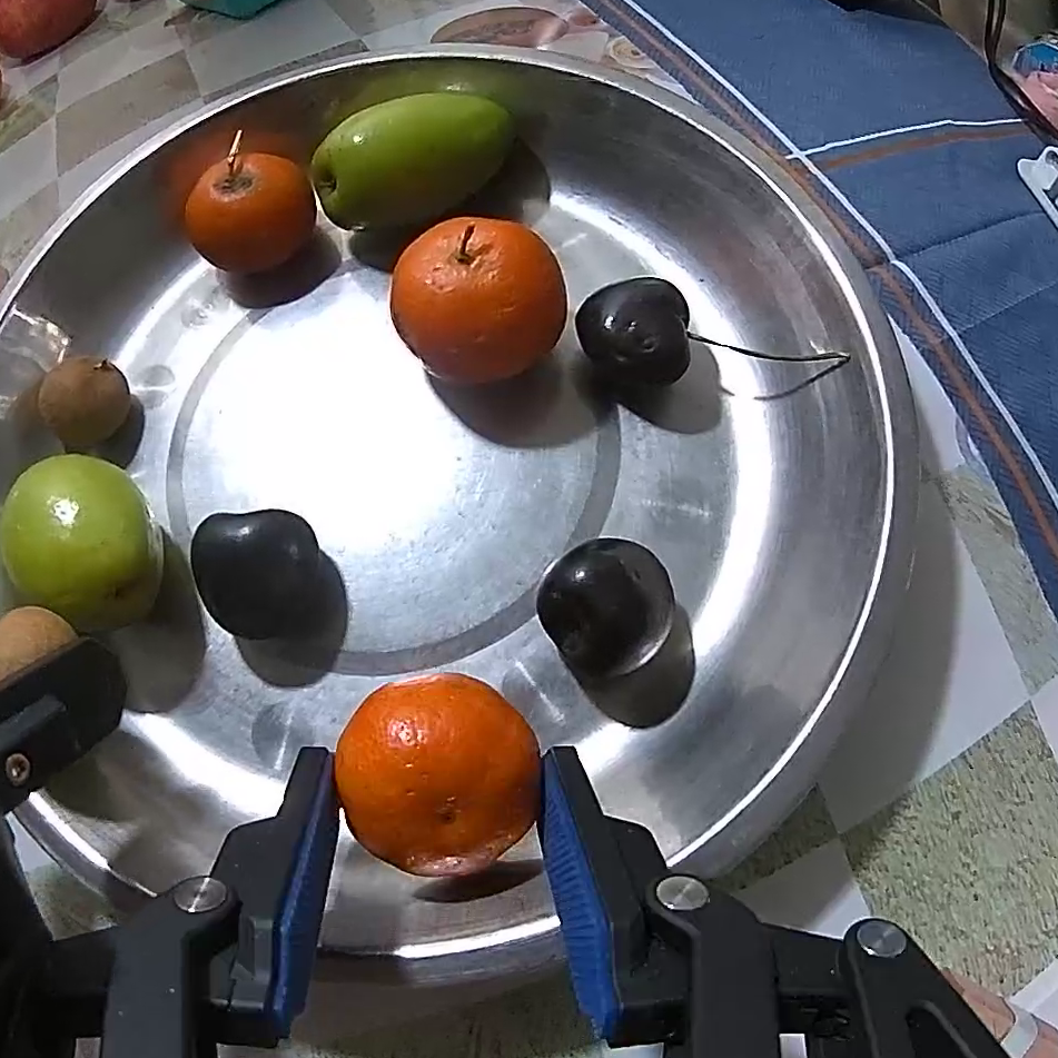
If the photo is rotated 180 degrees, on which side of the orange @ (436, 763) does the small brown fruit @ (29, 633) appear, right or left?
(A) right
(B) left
A
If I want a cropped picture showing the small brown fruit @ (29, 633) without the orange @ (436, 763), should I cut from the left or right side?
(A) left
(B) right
B
